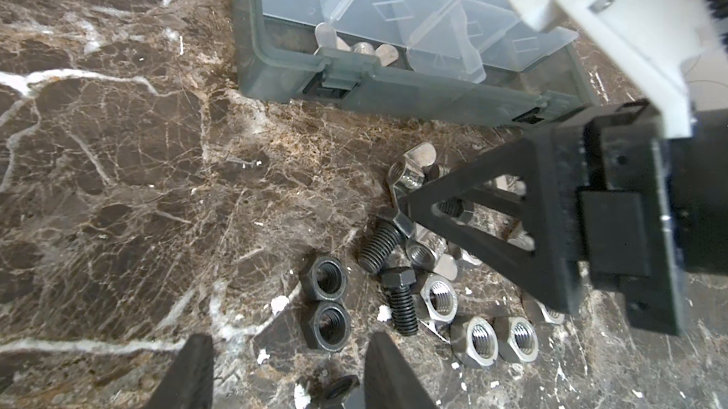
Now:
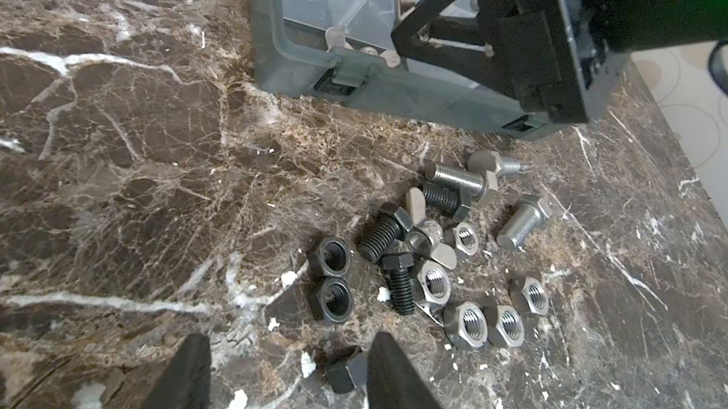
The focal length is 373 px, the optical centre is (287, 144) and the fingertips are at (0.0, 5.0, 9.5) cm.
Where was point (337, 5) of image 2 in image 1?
out of view
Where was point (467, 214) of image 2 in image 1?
[472, 218]
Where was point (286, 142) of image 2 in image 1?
[274, 152]
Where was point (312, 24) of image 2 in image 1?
[301, 20]
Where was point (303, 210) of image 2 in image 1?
[295, 226]
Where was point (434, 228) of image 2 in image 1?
[436, 239]
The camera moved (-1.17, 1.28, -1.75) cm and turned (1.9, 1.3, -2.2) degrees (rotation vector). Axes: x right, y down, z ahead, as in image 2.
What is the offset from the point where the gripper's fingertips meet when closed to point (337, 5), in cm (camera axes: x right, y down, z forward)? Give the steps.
Match in image 1: out of view, so can't triangulate
Depth ≈ 26.4 cm
Right of the camera ≈ 3.6 cm
Down from the camera ≈ -9.2 cm
Offset = (right, down, depth) − fingertips = (3.6, -9.2, 26.4) − (0.0, 5.0, 9.5) = (3.6, -14.2, 16.9) cm
Is that point where the fingertips would close? no
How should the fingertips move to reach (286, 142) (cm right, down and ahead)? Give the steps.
Match in image 1: (274, 152)
Lens distortion: small
Corrected for the turn = (274, 152) rotated by (-1.9, -1.3, 2.2) degrees = (265, 164)
Parallax in y = 164 − 142 = 22 px
Pixels from centre = 164 − 144 = 20 px
Depth = (focal length × move down − pixels from centre × move ahead) ÷ parallax = (373 × 1.28 − 20 × (-1.75)) ÷ 22 = (477.44 − (-35)) ÷ 22 = 512.44 ÷ 22 = 23.3 cm
Right of the camera = (x − centre x) × depth ÷ focal length = (286 − 287) × 23.3 ÷ 373 = -0.1 cm
Down from the camera = (y − centre y) × depth ÷ focal length = (142 − 144) × 23.3 ÷ 373 = -0.1 cm
Offset = (right, down, depth) − fingertips = (-0.1, -0.1, 23.3) − (0.0, 5.0, 9.5) = (-0.1, -5.1, 13.8) cm
Is that point where the fingertips would close? no
